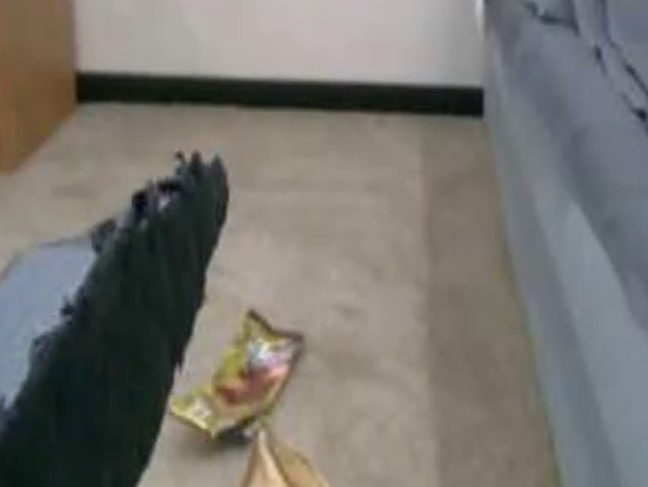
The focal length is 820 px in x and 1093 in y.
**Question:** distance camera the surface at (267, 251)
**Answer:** Approximately 123.0 cm.

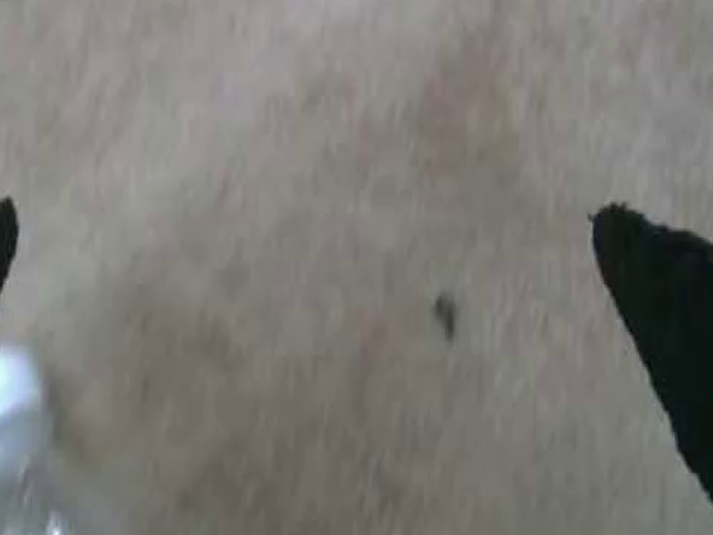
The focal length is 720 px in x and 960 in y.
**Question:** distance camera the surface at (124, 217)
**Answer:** Approximately 26.9 cm.

